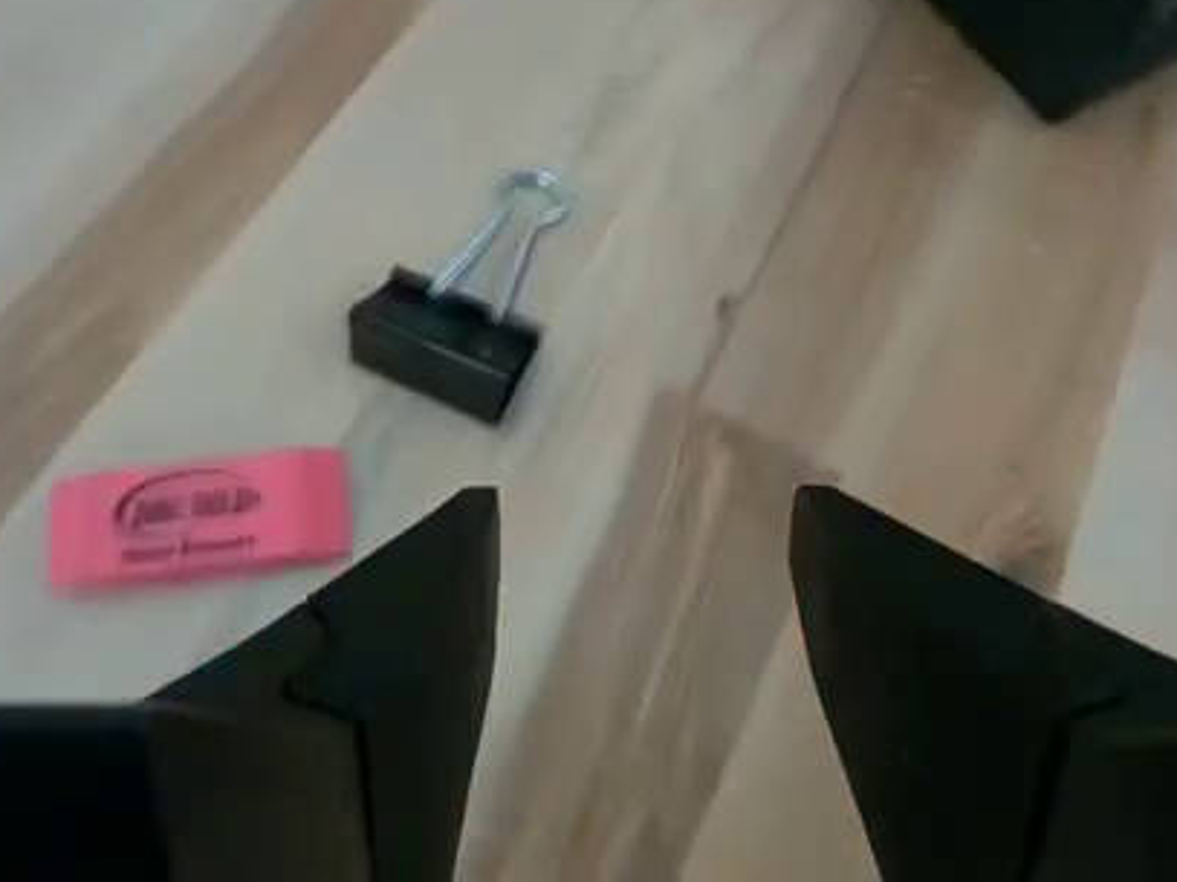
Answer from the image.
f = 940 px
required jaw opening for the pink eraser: 21 millimeters
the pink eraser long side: 50 millimeters
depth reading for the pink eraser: 162 millimeters
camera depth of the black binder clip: 175 millimeters
